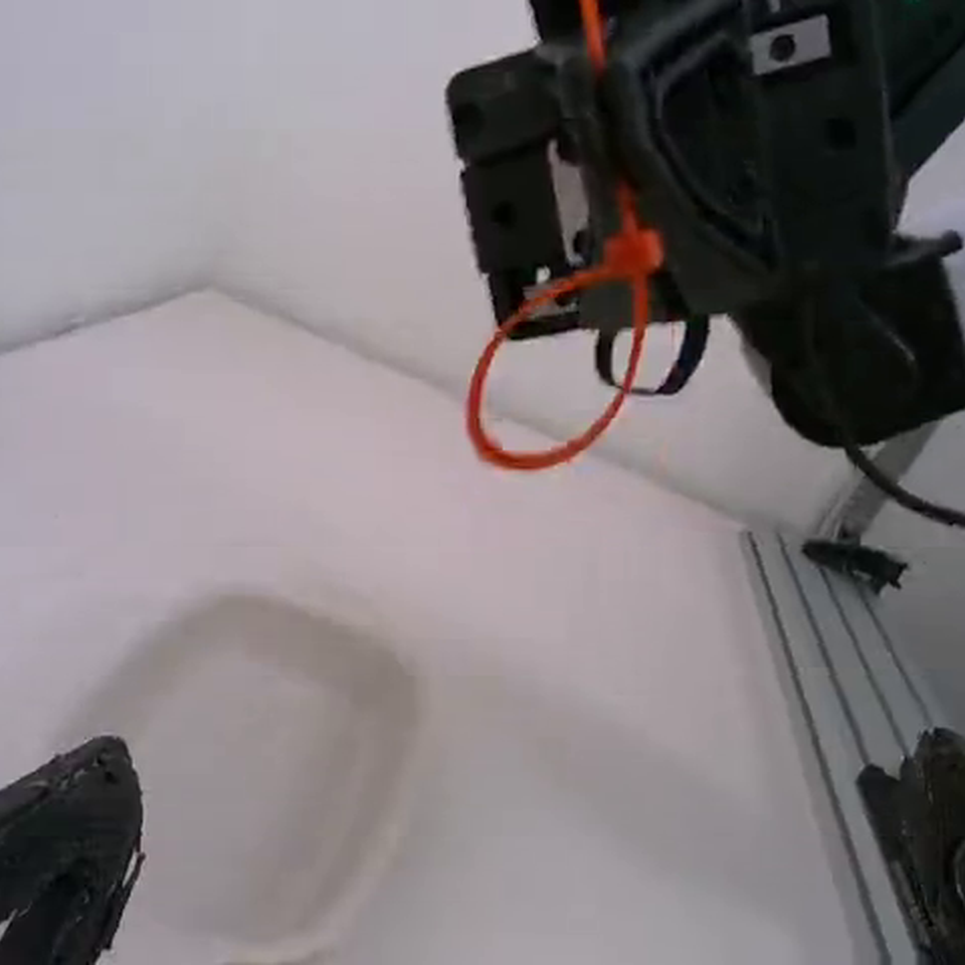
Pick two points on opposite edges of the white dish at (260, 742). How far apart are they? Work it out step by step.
Physical size ≈ 14.6 cm
Edge pixels: (101, 689), (394, 848)
Apparent size = √((394 - 101)² + (848 - 689)²) = 333 px
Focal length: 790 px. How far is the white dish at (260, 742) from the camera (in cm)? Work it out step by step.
Distance from the camera = focal length × physical size / apparent size = 790 × 14.6 / 333 = 34.6 cm
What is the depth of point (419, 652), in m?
0.493
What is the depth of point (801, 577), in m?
0.769
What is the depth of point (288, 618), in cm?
42.2
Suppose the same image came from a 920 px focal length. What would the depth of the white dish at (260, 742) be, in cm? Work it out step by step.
Distance from the camera = focal length × physical size / apparent size = 920 × 14.6 / 333 = 40.3 cm
